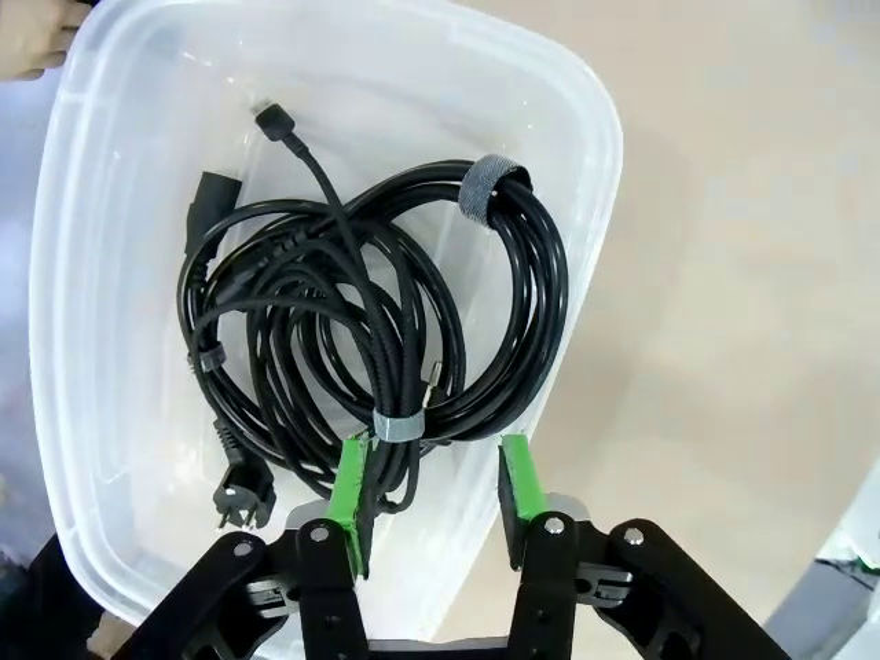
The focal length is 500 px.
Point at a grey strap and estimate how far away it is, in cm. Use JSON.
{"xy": [475, 194], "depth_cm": 15.1}
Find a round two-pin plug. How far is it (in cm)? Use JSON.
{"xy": [239, 495], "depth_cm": 26.2}
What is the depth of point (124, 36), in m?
0.138
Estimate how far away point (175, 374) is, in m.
0.277
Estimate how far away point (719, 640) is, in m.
0.068
